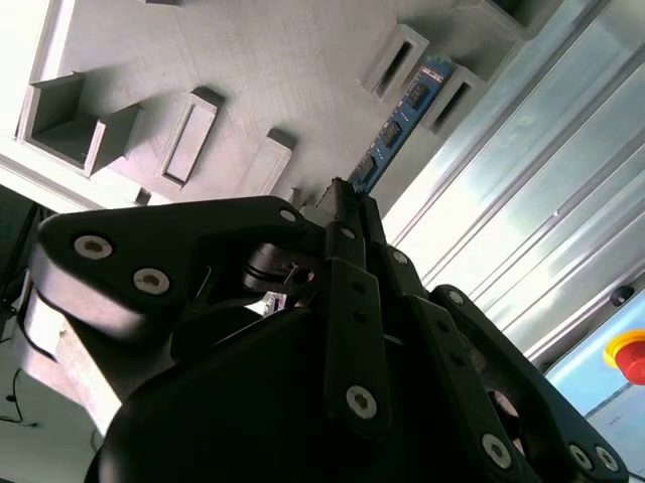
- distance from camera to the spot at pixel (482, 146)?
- 24.2 cm
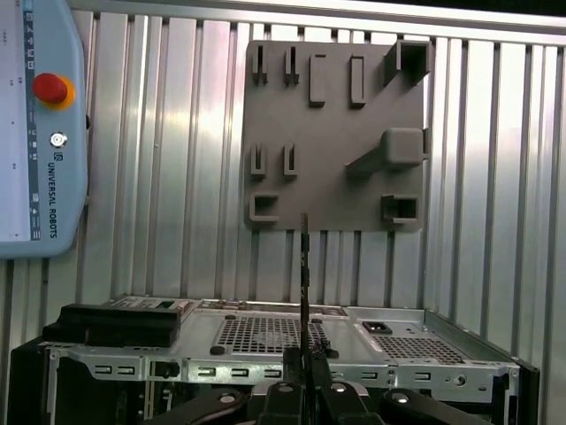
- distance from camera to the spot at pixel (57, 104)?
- 36.4 cm
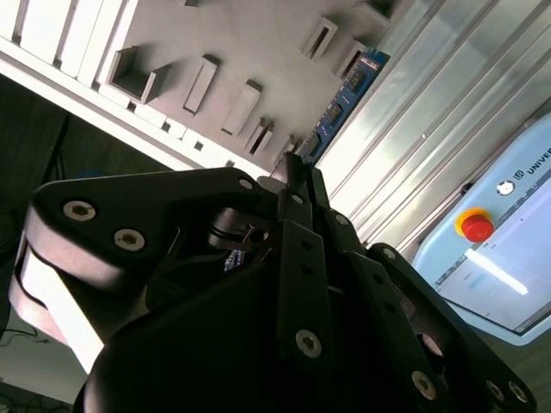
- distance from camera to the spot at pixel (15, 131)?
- 124.0 cm
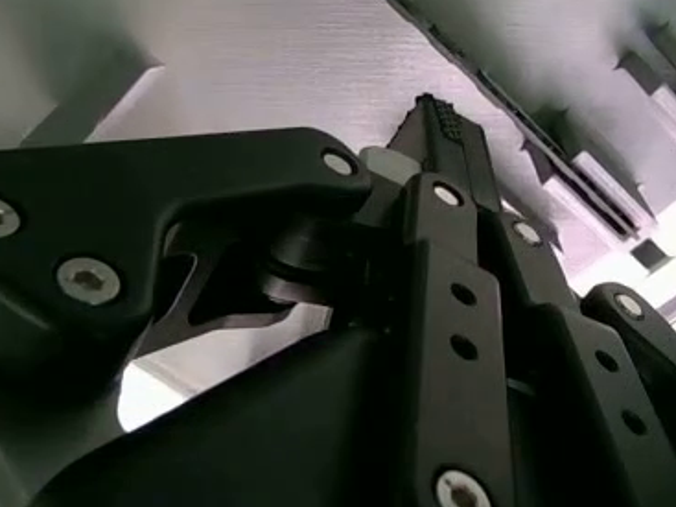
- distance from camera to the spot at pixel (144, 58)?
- 20.4 cm
